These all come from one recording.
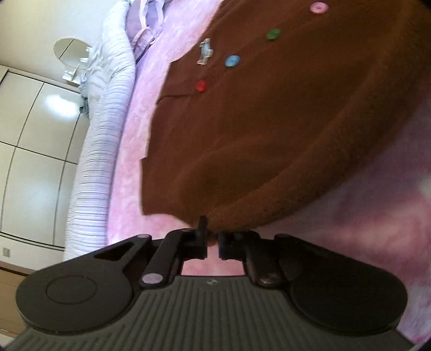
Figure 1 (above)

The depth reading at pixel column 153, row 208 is 31.4cm.
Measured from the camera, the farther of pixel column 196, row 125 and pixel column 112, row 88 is pixel column 112, row 88.
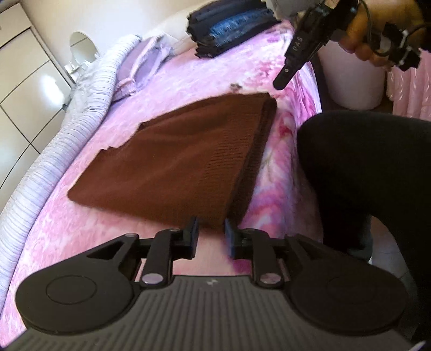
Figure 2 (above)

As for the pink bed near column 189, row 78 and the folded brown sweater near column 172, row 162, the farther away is the pink bed.
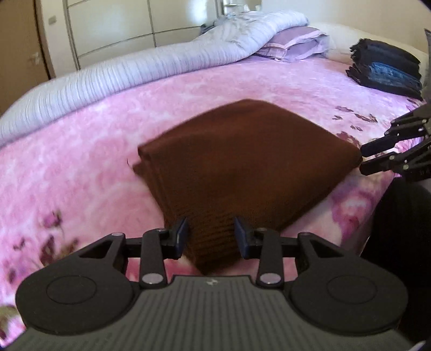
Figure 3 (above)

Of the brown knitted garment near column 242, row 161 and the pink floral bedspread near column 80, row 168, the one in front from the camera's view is the brown knitted garment.
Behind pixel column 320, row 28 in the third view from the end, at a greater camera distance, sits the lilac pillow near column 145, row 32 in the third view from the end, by 61.3cm.
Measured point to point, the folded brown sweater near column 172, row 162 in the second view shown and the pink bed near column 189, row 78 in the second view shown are 43.2cm apart.
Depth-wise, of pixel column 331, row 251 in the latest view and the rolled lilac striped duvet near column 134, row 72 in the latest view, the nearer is pixel column 331, row 251 in the latest view.
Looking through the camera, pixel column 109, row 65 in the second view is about 83.2cm away.
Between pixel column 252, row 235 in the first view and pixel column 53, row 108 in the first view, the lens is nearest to pixel column 252, row 235 in the first view.
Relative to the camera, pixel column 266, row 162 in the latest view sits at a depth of 20.9cm.
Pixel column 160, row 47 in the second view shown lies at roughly 102.6cm from the camera.
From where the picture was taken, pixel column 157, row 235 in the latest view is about 9.2cm away.
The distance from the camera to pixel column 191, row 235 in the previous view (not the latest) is 10.3cm.
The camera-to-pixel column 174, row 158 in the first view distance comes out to 28.7cm.
